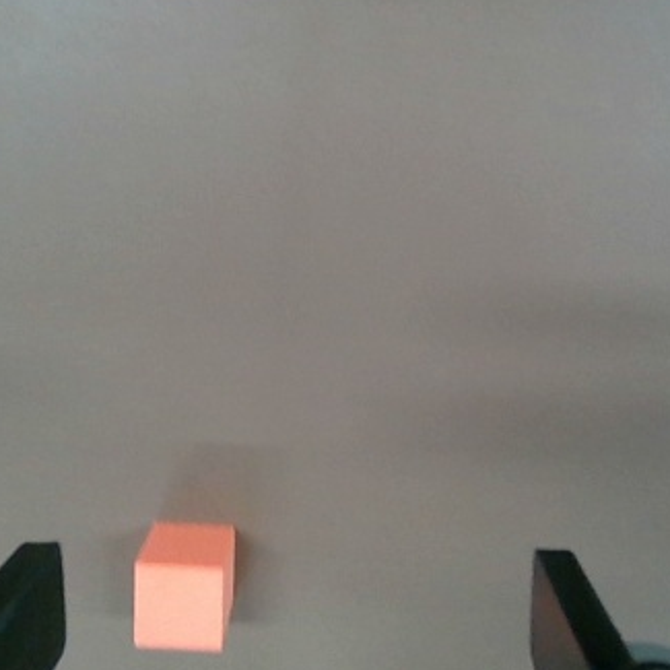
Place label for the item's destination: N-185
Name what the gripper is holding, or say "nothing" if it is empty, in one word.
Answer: nothing
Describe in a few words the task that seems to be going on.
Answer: picking up a block
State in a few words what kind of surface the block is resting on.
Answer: a plain grey surface
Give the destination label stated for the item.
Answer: N-185
What's the left-right separation from the fingertips to the orange block at (184, 586)? [m]
Answer: 0.104 metres to the left
